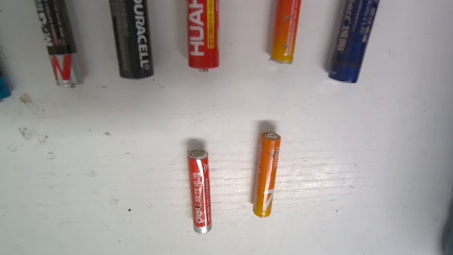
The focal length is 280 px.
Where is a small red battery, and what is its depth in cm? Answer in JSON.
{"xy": [200, 190], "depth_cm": 14.2}
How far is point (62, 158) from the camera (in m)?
0.134
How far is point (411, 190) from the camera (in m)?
0.174
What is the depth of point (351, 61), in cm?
12.5
